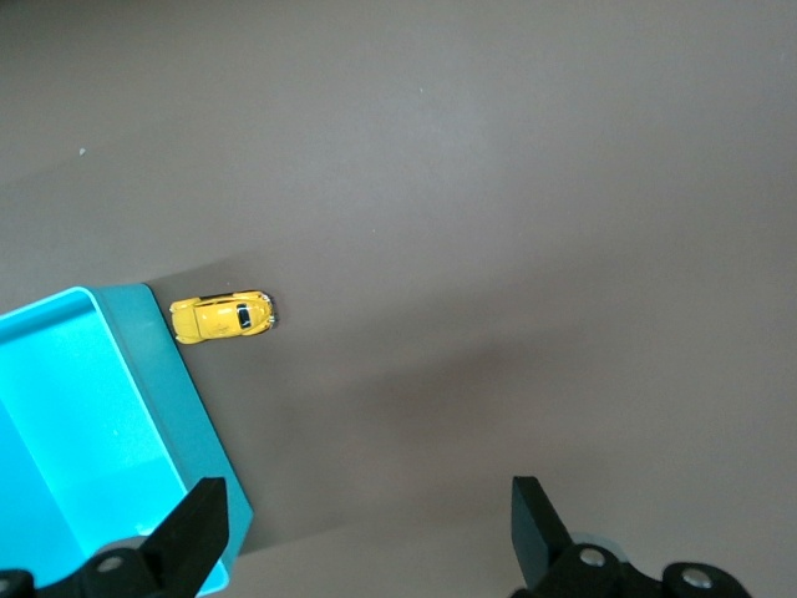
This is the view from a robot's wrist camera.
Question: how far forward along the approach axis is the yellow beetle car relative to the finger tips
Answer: 33.2 centimeters ahead.

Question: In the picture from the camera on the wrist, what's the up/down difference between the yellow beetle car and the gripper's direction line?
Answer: 2.3 centimeters up in the tool frame.

